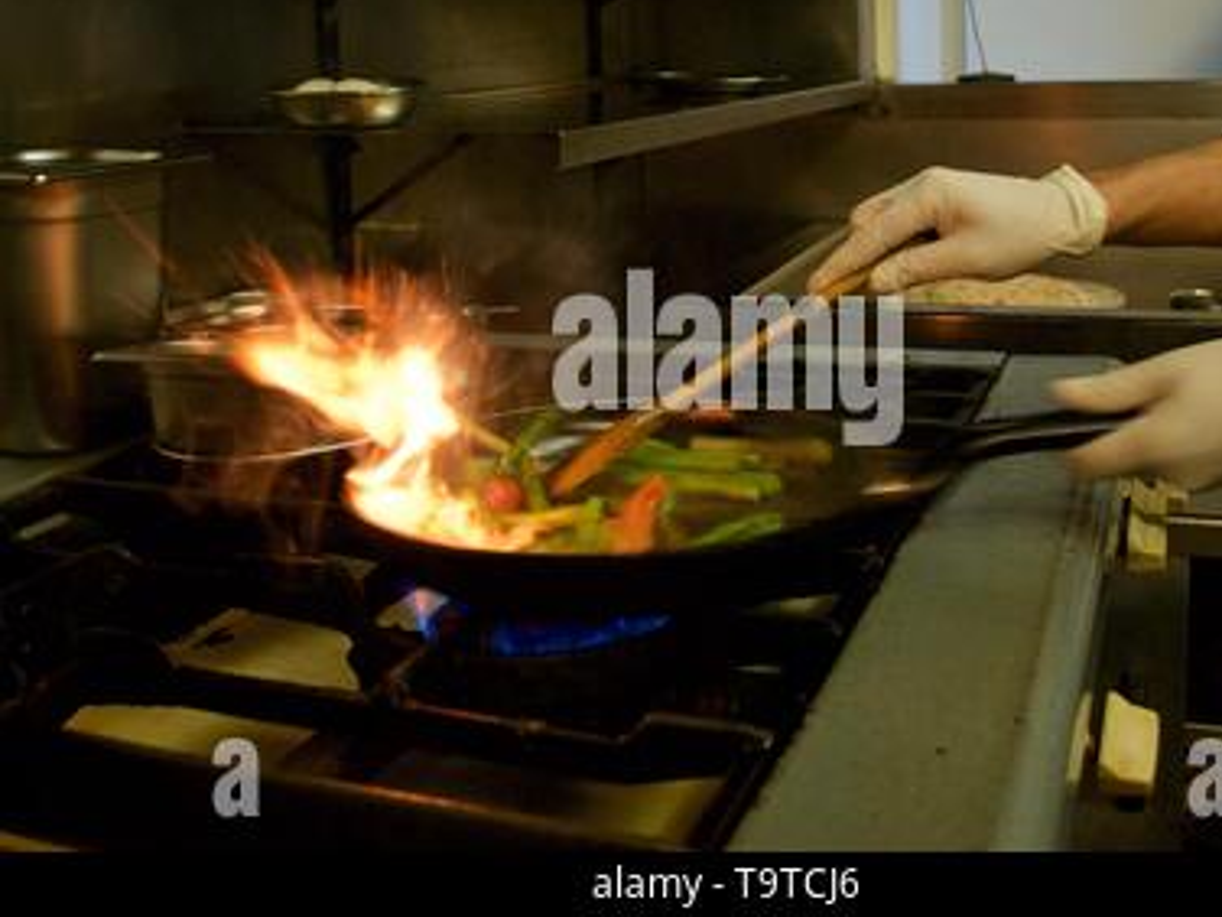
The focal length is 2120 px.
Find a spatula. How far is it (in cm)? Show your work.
Pixel: (684, 395)
Edges: (550, 489), (872, 268)
Size in the image = √((872 − 550)² + (489 − 268)²) = 391 px
Physical size ≈ 24.1 cm
Distance from the camera = focal length × physical size / size in the image = 2120 × 24.1 / 391 = 130.7 cm
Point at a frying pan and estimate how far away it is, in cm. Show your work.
Pixel: (736, 567)
Edges: (411, 580), (1113, 424)
Size in the image = √((1113 − 411)² + (580 − 424)²) = 719 px
Physical size ≈ 37.8 cm
Distance from the camera = focal length × physical size / size in the image = 2120 × 37.8 / 719 = 111.5 cm
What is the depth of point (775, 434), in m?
1.389
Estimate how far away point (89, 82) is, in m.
1.586
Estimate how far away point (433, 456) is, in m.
1.261
